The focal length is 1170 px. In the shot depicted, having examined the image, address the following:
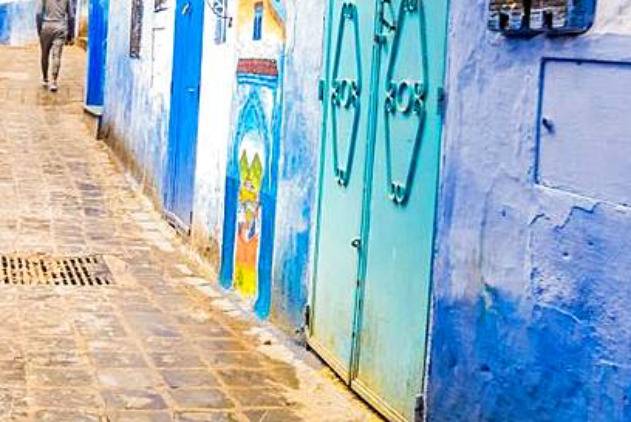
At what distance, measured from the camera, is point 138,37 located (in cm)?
1239

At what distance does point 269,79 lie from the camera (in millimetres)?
6705

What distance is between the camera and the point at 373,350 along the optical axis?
498 centimetres

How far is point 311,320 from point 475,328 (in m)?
1.81

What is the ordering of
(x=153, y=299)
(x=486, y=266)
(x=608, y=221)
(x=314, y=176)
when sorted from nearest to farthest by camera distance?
(x=608, y=221) → (x=486, y=266) → (x=314, y=176) → (x=153, y=299)

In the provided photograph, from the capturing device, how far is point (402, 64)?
4764 mm

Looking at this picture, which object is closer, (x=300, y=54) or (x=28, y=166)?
(x=300, y=54)

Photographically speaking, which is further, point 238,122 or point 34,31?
point 34,31

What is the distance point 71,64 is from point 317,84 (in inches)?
837

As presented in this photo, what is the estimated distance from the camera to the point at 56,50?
2036 cm

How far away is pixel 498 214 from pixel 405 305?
0.85m

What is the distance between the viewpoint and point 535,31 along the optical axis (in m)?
3.66

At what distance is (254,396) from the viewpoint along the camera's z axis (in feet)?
16.4

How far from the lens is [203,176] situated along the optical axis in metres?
8.45

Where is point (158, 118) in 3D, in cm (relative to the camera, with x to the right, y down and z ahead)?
(-142, -84, 1055)

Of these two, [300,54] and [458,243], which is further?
[300,54]

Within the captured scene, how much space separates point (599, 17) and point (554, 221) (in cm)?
62

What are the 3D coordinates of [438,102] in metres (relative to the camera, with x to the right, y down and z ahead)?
(0.45, -0.40, 4.42)

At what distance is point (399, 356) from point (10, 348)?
73.4 inches

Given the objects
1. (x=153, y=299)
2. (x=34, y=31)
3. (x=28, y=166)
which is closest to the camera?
(x=153, y=299)

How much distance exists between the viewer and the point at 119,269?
7782 mm

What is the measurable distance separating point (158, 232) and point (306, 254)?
3.62m

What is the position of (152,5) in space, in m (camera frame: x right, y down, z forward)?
(-1.64, -2.08, 11.67)
